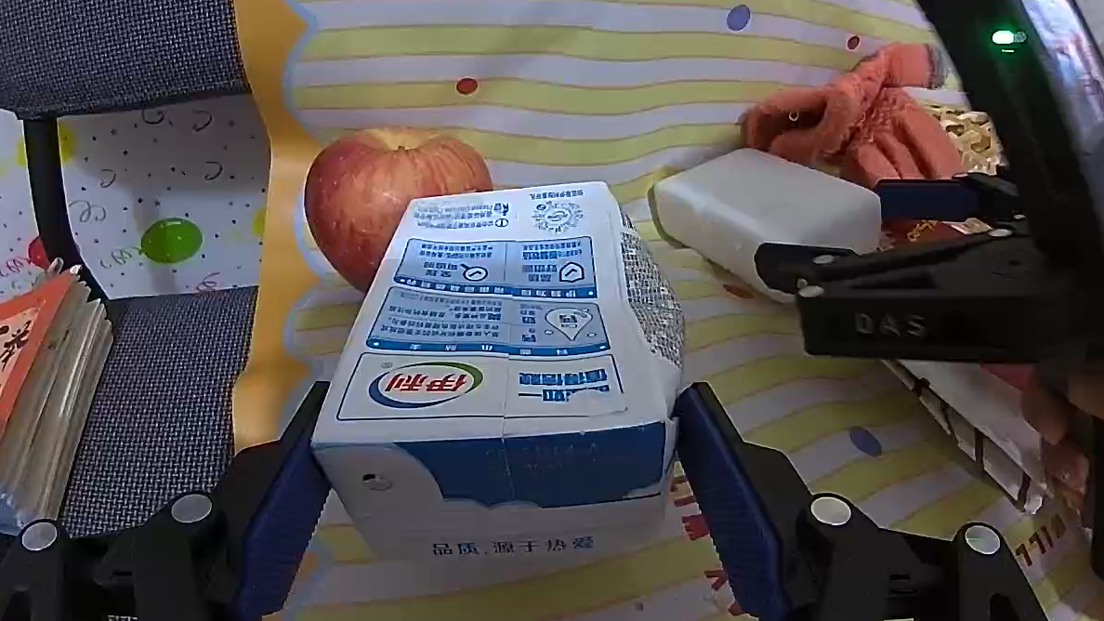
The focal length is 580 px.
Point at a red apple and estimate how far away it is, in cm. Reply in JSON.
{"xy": [366, 178], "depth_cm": 20.6}
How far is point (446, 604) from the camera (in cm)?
13.4
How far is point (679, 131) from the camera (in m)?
0.288
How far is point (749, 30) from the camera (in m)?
0.259
